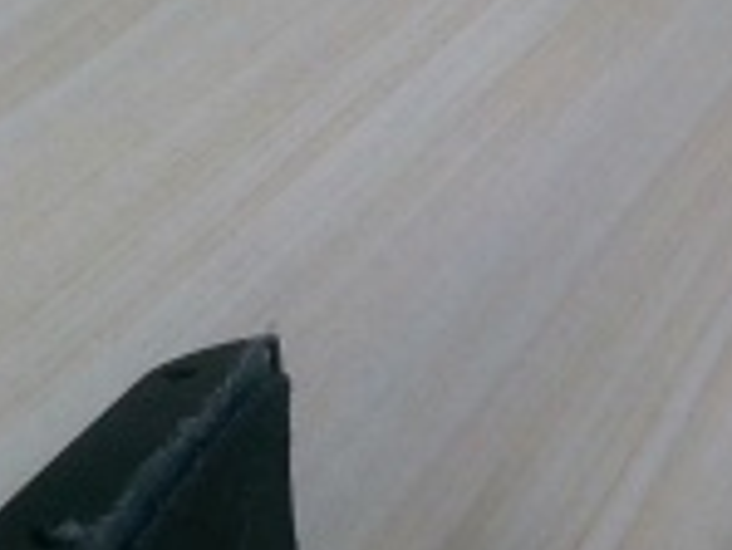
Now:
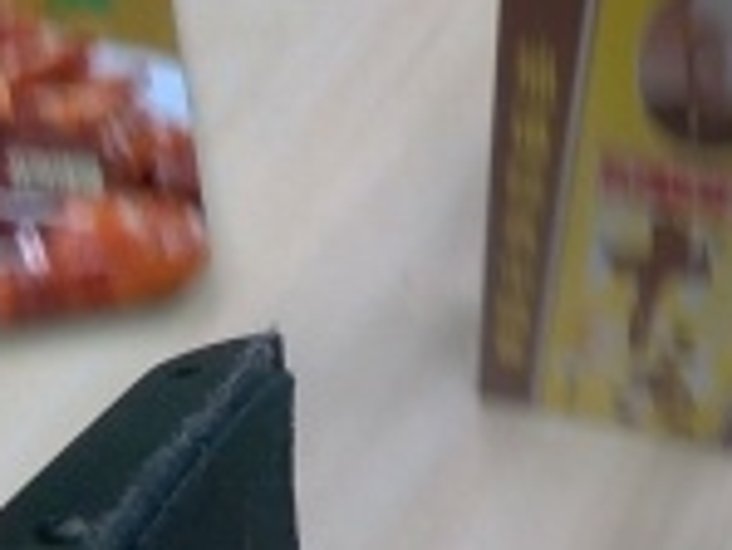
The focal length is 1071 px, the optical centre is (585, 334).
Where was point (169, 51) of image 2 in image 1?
out of view
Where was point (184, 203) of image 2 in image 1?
out of view
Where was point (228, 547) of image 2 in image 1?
on the gripper
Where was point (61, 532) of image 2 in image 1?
on the gripper
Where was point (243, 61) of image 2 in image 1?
out of view
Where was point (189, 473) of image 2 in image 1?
on the gripper
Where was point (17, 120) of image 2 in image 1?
out of view
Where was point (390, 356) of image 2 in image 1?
out of view
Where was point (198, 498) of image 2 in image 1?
on the gripper
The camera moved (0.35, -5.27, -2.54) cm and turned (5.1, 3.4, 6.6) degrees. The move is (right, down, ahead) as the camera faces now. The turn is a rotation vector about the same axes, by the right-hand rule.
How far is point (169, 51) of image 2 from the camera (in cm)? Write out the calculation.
Match in image 1: out of view, so can't triangulate
Depth by eye ≈ 25.6 cm
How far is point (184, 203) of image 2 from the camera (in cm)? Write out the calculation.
Match in image 1: out of view, so can't triangulate
Depth by eye ≈ 22.3 cm
